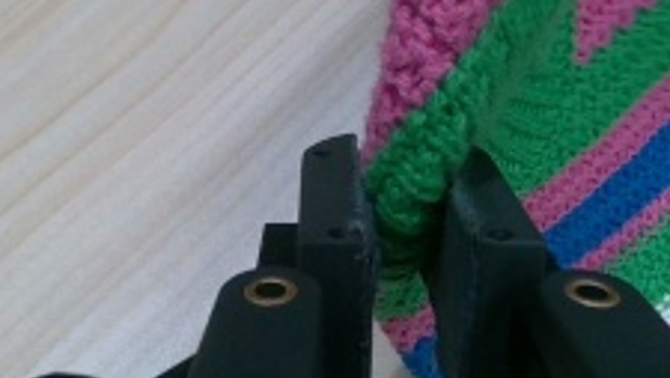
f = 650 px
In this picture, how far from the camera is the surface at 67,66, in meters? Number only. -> 0.190
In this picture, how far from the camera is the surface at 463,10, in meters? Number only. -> 0.083
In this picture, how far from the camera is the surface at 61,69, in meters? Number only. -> 0.190
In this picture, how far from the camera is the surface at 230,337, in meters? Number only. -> 0.065
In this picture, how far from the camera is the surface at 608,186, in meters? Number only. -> 0.140
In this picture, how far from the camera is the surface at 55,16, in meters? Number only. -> 0.199
